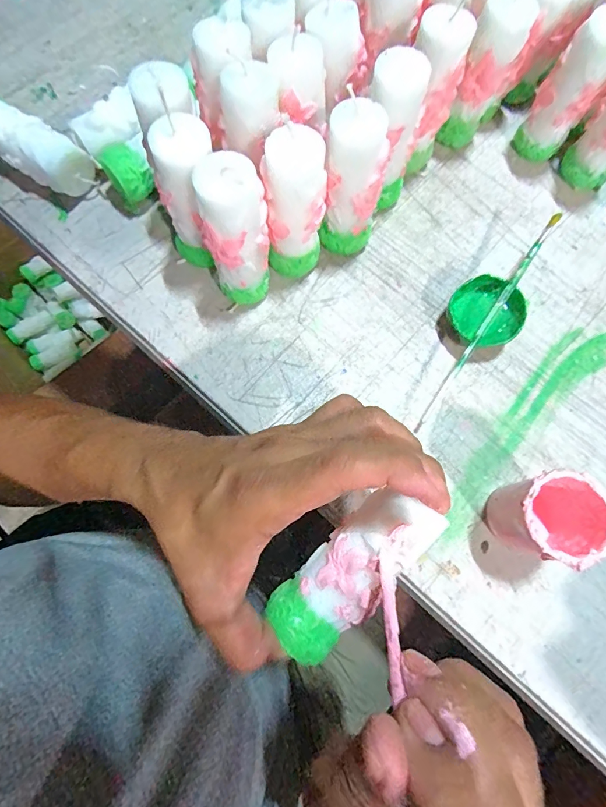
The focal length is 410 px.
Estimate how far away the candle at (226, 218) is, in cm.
28.3
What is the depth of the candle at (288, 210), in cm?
29.1
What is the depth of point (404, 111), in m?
0.295
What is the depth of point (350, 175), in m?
0.281
